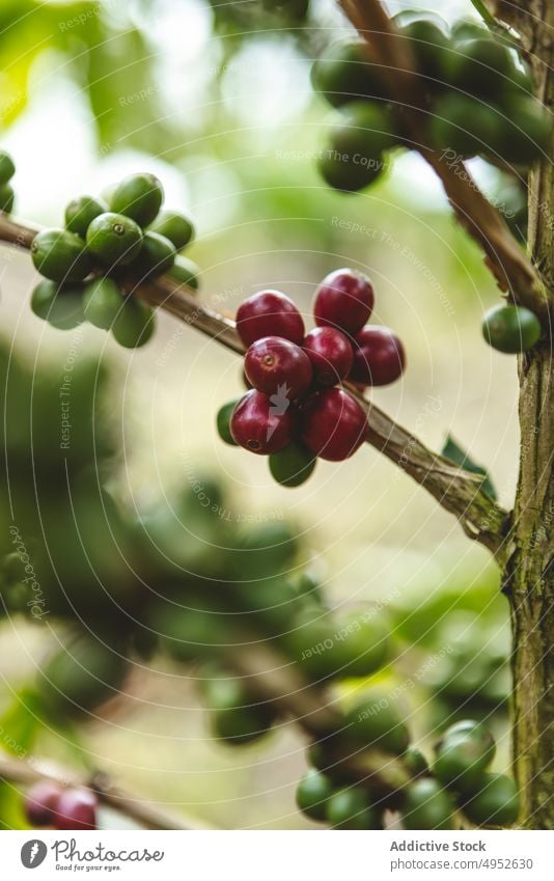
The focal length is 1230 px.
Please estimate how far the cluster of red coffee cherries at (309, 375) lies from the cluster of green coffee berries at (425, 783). 0.094 meters
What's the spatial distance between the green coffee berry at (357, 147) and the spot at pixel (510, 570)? 0.088 meters
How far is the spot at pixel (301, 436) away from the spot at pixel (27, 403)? 0.098 meters
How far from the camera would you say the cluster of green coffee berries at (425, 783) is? 0.259 meters
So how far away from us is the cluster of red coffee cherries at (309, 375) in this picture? 0.227 meters
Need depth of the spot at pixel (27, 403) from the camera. 0.305 meters
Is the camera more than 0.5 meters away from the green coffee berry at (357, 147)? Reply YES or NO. NO
